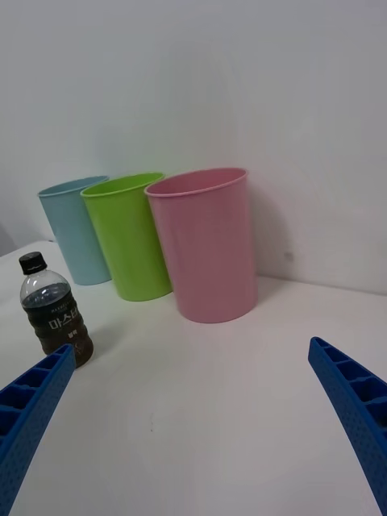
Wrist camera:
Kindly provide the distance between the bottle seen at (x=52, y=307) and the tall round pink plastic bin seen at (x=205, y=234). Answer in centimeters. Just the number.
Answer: 23.4
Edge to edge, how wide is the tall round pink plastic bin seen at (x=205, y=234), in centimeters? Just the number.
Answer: 13.9
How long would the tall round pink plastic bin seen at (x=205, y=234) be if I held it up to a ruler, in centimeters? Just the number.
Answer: 26.4
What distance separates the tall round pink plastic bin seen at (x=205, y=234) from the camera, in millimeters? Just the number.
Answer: 451
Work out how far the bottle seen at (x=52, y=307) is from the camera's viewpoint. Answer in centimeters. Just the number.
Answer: 43.3
